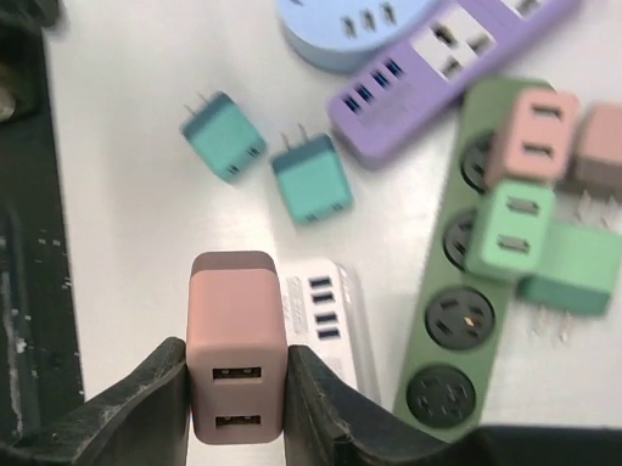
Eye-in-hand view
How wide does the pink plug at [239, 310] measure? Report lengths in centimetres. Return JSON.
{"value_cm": 2.5}
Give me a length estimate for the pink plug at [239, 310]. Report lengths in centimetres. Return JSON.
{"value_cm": 5.7}
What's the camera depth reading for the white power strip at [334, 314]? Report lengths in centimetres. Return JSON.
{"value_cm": 28.7}
